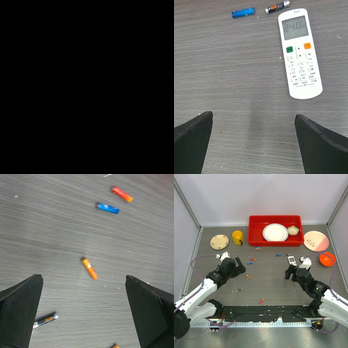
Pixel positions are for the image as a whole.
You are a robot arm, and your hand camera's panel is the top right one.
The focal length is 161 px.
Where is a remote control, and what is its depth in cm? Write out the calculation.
Position in the image: (300, 52)
Edge pixels: (283, 57), (314, 51)
Size in the image = √((314 − 283)² + (57 − 51)²) = 32 px
True size ≈ 4.5 cm
Distance = focal length × true size ÷ size in the image = 161 × 4.5 ÷ 32 = 22.6 cm
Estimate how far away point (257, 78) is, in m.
0.27
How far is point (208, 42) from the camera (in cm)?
30.8
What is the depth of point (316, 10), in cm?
26.3
